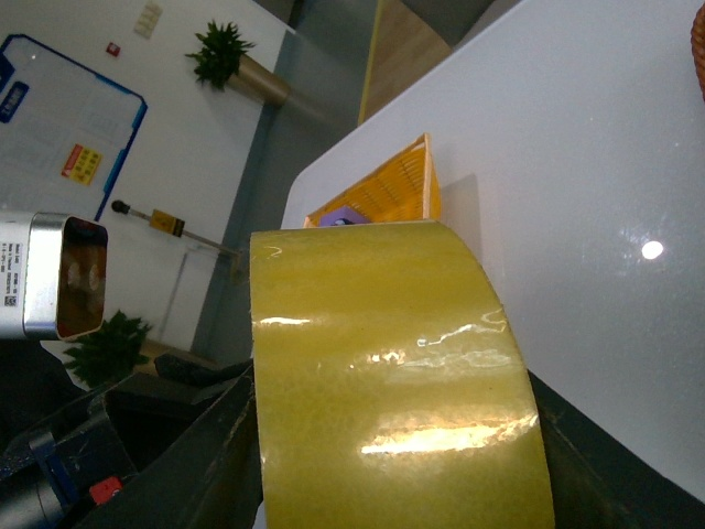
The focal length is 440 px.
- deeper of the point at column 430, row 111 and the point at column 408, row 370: point at column 430, row 111
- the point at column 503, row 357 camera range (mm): 78
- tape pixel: column 386, row 364
